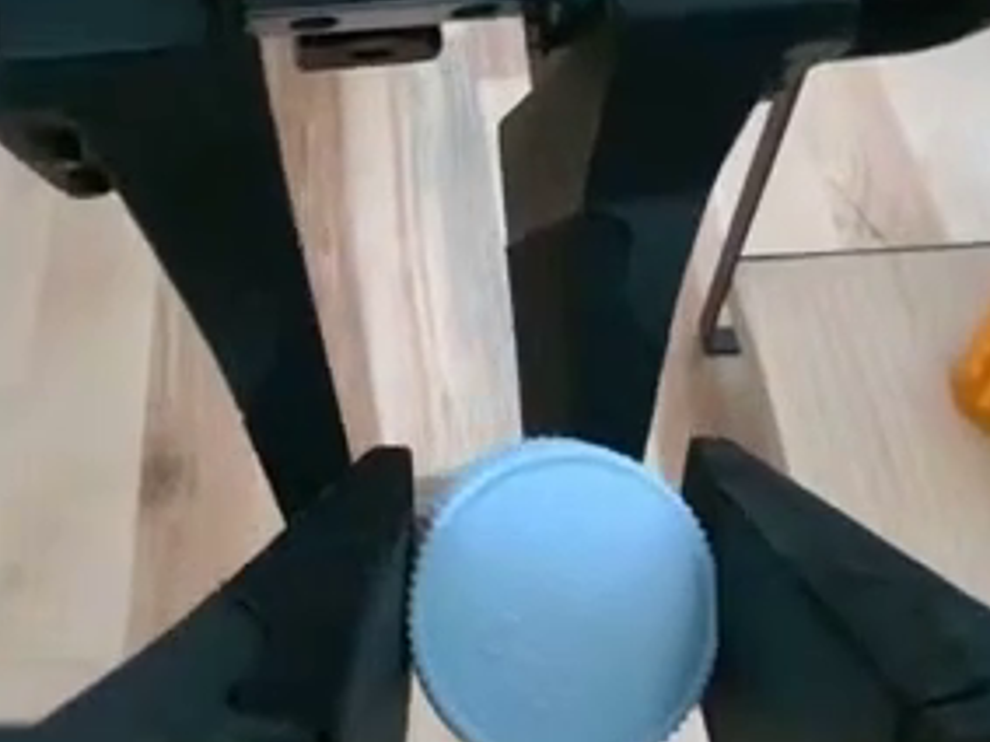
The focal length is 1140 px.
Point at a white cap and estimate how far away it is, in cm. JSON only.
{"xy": [561, 603], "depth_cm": 9.0}
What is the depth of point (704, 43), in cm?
12.1
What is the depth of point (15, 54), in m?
0.11
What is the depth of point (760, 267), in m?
0.38
